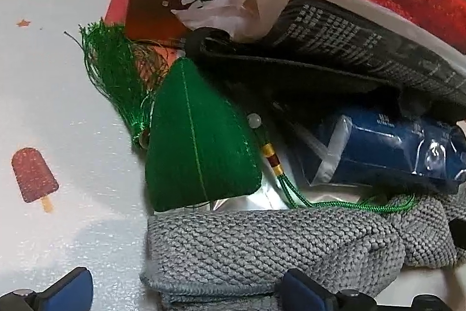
To shift the view from the blue packet at (359, 145) toward the green plush pouch, should the camera pan right or left? Format: JSON
Answer: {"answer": "left"}
Placing cropped thumbnails of the blue packet at (359, 145) and the green plush pouch side by side in their original left-to-right order, which would be at the left end, the green plush pouch or the blue packet at (359, 145)? Format: JSON
Answer: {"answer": "the green plush pouch"}
